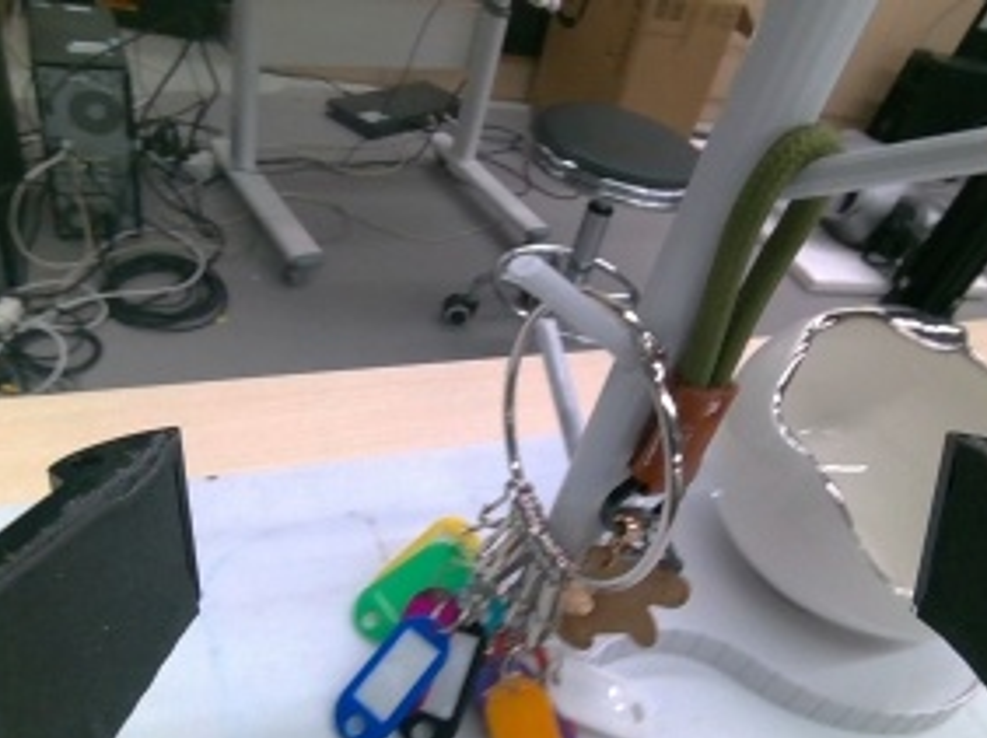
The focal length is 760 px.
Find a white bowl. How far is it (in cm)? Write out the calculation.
Location: (859, 386)
Endpoints: (782, 593), (943, 323)
Span in pixels = sqrt((943 - 782)^2 + (593 - 323)^2) = 314 px
True span ≈ 12.5 cm
Distance = focal length * true span / span in pixels = 760 * 12.5 / 314 = 30.3 cm
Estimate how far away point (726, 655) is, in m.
0.30
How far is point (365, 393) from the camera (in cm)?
39.9
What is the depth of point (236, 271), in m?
1.53
